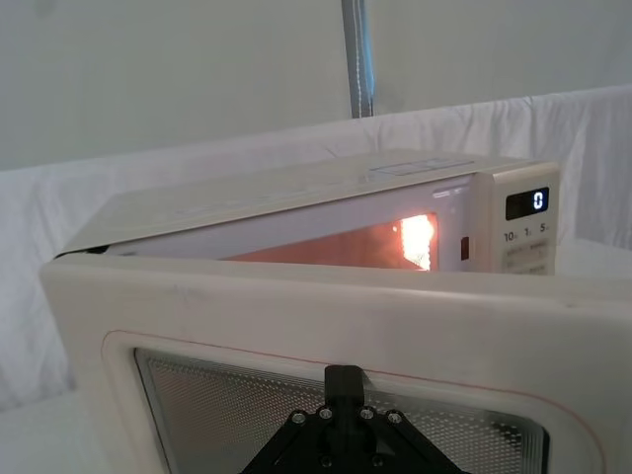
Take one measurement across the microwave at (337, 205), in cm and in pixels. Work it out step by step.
Actual size ≈ 47.9 cm
Opposite edges: (119, 195), (557, 217)
Size in pixels = √((557 − 119)² + (217 − 195)²) = 439 px
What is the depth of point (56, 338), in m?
0.580
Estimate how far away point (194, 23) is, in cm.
77.2
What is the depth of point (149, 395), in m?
0.222
